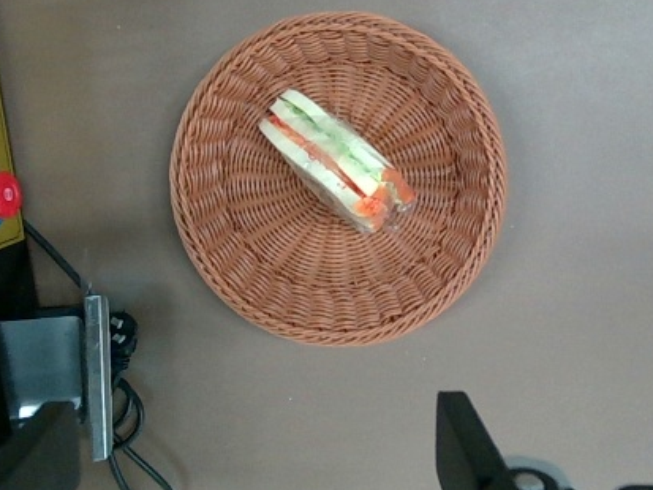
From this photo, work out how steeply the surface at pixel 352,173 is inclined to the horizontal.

36°

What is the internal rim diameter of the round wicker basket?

27.5 cm

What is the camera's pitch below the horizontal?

76°

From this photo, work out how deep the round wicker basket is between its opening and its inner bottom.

4.5 cm

